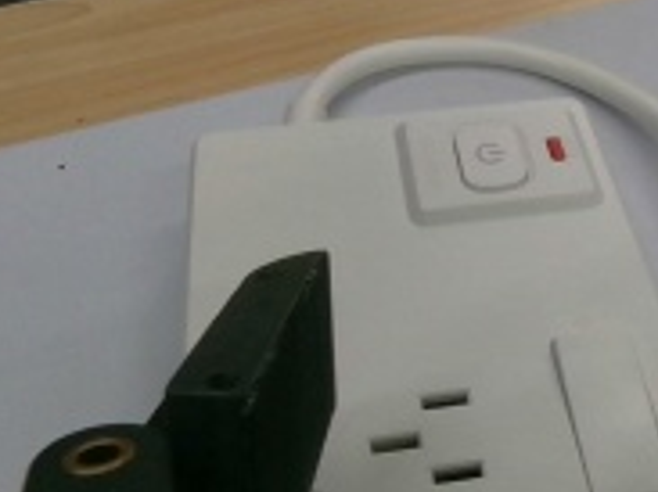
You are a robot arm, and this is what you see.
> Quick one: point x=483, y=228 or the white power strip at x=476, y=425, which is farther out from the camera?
Point x=483, y=228, by depth.
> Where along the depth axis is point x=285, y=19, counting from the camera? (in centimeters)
The camera is 27.4 cm from point x=285, y=19.
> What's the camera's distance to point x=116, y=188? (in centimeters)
Estimated at 20.0 cm.
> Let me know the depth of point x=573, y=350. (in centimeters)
Estimated at 13.0 cm.
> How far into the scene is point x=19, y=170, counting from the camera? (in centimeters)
That's 20.7 cm.
